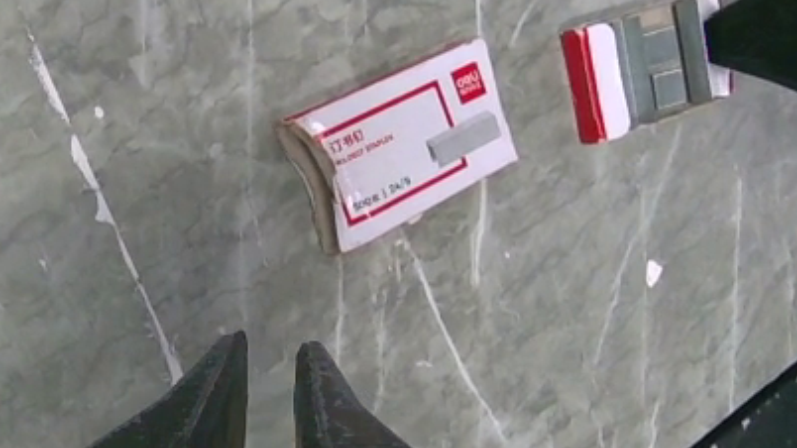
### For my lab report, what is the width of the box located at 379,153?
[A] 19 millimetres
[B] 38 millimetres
B

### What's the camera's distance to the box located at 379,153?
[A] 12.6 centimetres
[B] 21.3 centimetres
B

